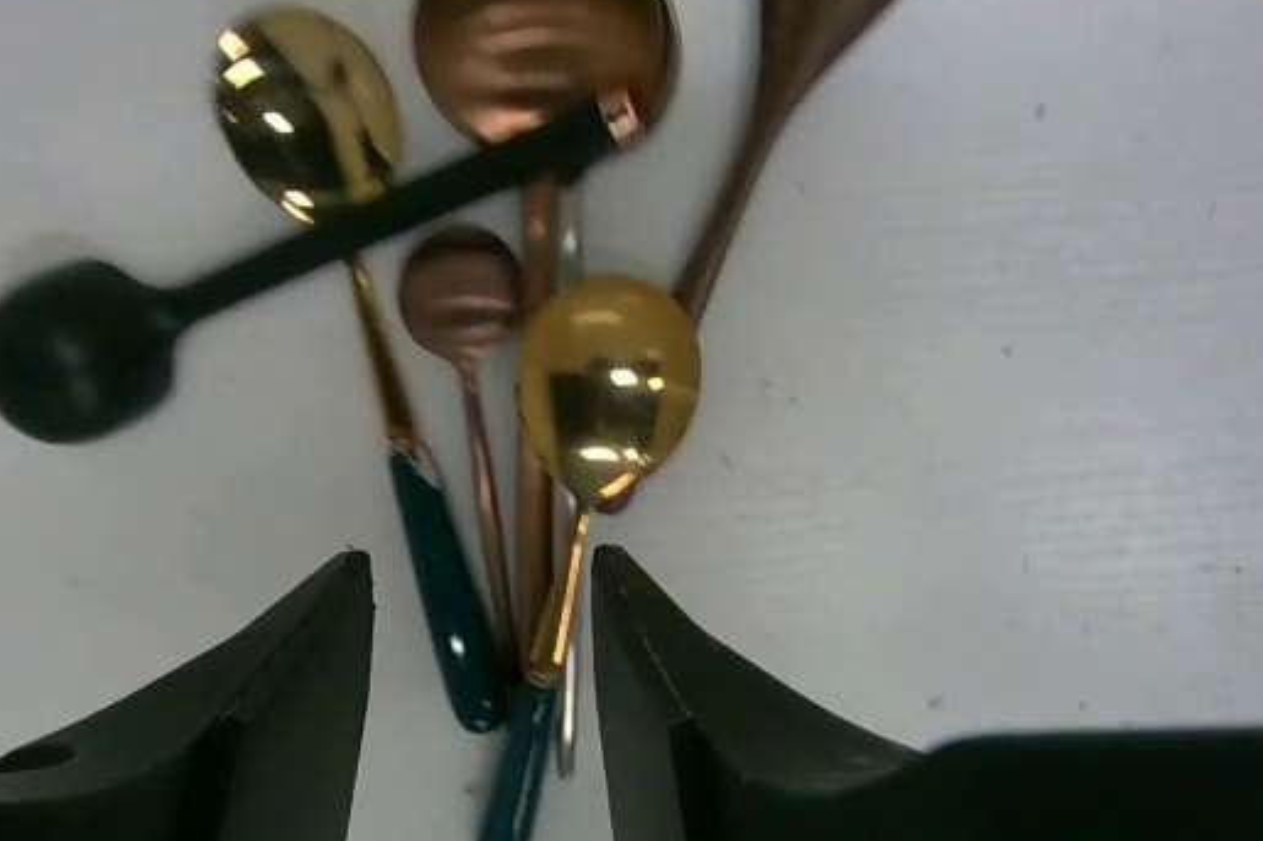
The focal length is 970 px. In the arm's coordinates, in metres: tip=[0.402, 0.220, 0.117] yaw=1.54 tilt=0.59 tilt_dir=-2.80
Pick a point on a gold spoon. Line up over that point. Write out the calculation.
Gold spoon: pixel (611, 356)
Spot straight below the gripper: (568, 428)
Offset right in the picture ≈ 0.009 m
Offset up in the picture ≈ 0.016 m
Picture right, in the arm's axes = (cos(yaw), sin(yaw)) = (cos(1.54), sin(1.54)) = (0.031, 1.000)
Picture up, in the arm's axes = (-sin(yaw), cos(yaw)) = (-1.000, 0.031)
Move = offset right * picture right + offset up * picture up = 0.009 * (0.031, 1.000) + 0.016 * (-1.000, 0.031) = (-0.016, 0.009) m
Target = tip + move = (0.402, 0.220) + (-0.016, 0.009) = (0.386, 0.229) m
Distance to move = sqrt((-0.016)^2 + 0.009^2) = 0.018 m
Lined up before the move (within 0.02 m)? 0.018 < 0.02, so yes
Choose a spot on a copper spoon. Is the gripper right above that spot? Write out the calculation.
Copper spoon: pixel (464, 270)
Spot straight below the gripper: (568, 428)
Offset right in the picture ≈ -0.027 m
Offset up in the picture ≈ 0.033 m
Picture right, in the arm's axes = (cos(yaw), sin(yaw)) = (cos(1.54), sin(1.54)) = (0.031, 1.000)
Picture up, in the arm's axes = (-sin(yaw), cos(yaw)) = (-1.000, 0.031)
Move = offset right * picture right + offset up * picture up = -0.027 * (0.031, 1.000) + 0.033 * (-1.000, 0.031) = (-0.034, -0.026) m
Target = tip + move = (0.402, 0.220) + (-0.034, -0.026) = (0.368, 0.194) m
Distance to move = sqrt((-0.034)^2 + (-0.026)^2) = 0.043 m
Lined up (within 0.02 m)? 0.043 >= 0.02, so no
